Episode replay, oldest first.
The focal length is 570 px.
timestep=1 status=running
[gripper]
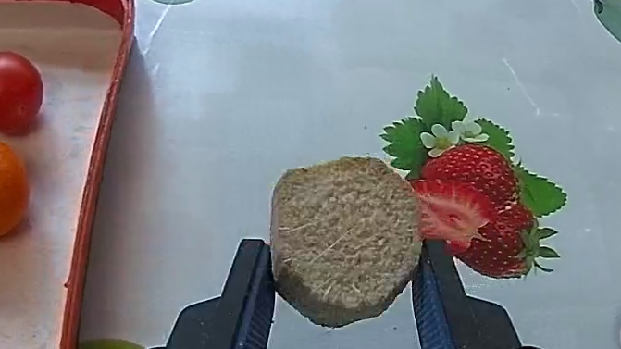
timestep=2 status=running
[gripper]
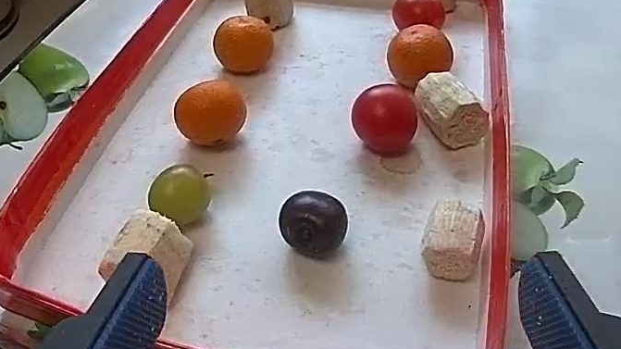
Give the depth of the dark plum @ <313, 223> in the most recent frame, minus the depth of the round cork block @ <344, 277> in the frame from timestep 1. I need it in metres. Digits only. 0.117
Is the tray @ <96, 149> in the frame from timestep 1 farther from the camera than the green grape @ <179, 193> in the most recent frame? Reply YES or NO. NO.
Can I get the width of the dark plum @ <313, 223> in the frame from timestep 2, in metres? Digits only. 0.028
